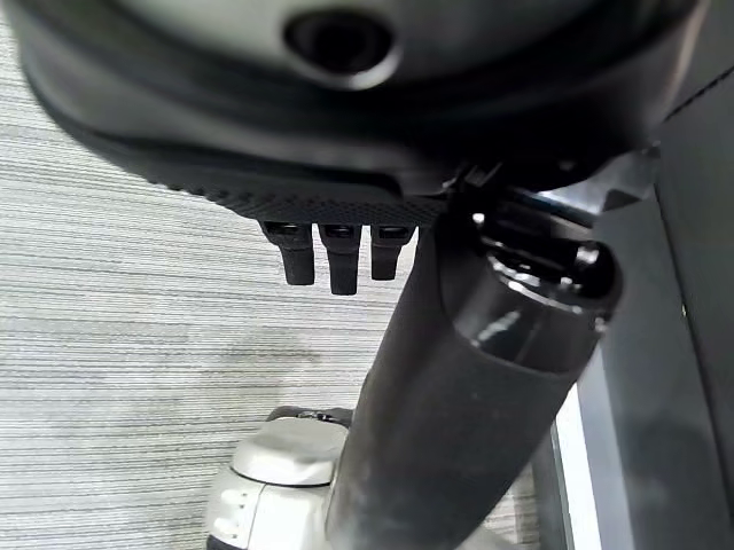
Which of the spot at (629, 37) and the spot at (592, 511) is at the greater distance from the camera?
the spot at (592, 511)
Let me know the depth of the spot at (15, 438). Measure in meters.
around 0.477 m
In this picture, how far from the camera is the spot at (609, 182), in meters?
around 0.062 m
distance camera the spot at (252, 346)
Measure in meters.
around 0.592 m
